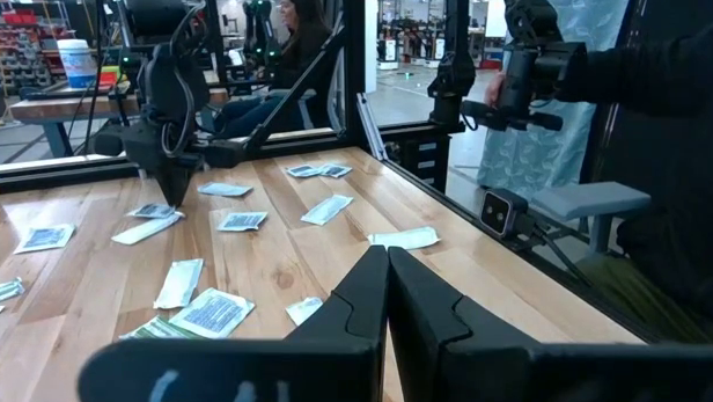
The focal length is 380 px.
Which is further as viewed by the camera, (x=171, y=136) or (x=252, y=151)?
(x=252, y=151)

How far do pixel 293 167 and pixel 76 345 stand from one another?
44.8 cm

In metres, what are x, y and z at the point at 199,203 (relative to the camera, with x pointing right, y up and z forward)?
(-0.236, -0.003, 0.562)

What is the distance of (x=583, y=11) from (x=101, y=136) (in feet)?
6.831

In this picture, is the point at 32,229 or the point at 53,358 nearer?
the point at 53,358

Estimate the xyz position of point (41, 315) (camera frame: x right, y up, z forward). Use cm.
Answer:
(-29.5, -10.7, 34.7)

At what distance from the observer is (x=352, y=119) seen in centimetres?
81.9

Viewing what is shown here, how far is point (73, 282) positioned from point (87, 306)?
54 millimetres

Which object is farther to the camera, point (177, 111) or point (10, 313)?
point (177, 111)

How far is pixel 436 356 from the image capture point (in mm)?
65

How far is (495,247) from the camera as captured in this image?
1.432ft

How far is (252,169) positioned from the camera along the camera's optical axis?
69.4cm

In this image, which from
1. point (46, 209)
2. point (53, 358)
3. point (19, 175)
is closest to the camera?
point (53, 358)

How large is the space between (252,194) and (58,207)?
0.285 meters

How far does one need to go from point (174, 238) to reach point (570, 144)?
2326 millimetres

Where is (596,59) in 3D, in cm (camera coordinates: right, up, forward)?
(34.7, 20.4, 53.6)

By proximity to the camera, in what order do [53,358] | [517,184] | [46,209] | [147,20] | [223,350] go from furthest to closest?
1. [517,184]
2. [46,209]
3. [147,20]
4. [53,358]
5. [223,350]

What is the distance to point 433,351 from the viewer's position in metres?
0.066

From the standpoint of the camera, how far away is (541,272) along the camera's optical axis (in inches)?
15.37

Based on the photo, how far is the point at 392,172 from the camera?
26.34 inches

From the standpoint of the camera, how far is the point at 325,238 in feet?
1.523

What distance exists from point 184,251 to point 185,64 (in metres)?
0.229

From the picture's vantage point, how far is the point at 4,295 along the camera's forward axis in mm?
371
